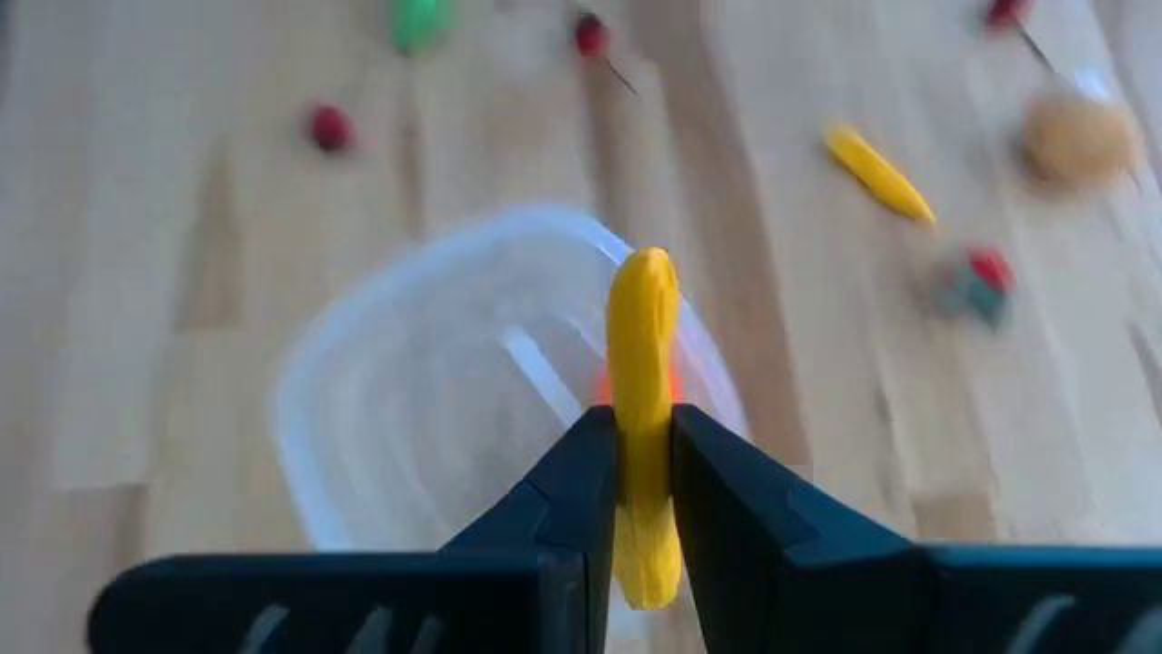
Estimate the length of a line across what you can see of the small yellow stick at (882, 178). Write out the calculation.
True span ≈ 7.2 cm
Edge pixels: (831, 127), (926, 223)
Span in the image = sqrt((926 - 831)^2 + (223 - 127)^2) = 135 px
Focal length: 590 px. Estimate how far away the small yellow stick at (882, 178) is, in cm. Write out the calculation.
Depth = focal length * true span / span in the image = 590 * 7.2 / 135 = 31.5 cm
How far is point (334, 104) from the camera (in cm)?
31.7
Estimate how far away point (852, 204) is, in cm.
31.3
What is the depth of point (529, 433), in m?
0.278
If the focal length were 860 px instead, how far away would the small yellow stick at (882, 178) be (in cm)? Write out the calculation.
Depth = focal length * true span / span in the image = 860 * 7.2 / 135 = 45.9 cm
